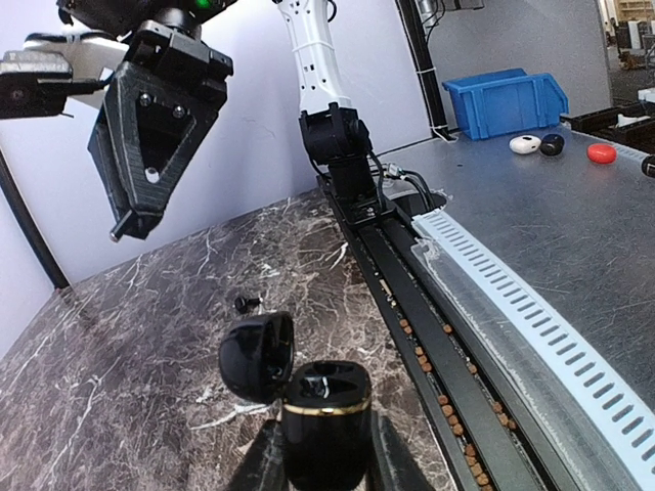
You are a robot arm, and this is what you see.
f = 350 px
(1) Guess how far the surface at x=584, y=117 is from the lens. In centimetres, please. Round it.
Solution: The depth is 52 centimetres.
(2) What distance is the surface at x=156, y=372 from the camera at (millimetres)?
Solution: The surface at x=156, y=372 sits about 326 millimetres away.
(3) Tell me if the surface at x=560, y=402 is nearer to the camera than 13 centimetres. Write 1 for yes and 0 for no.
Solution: 0
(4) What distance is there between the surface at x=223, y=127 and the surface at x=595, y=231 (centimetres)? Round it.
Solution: The distance is about 67 centimetres.
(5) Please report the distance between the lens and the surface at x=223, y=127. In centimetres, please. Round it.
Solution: It's about 69 centimetres away.
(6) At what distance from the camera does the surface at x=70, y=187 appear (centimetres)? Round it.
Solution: It's 68 centimetres away.
